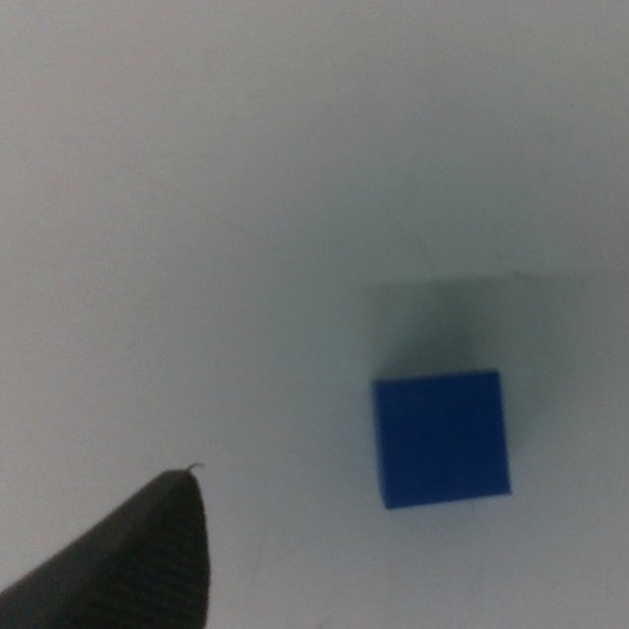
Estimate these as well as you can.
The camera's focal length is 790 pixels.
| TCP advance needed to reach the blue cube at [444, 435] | 164 mm |
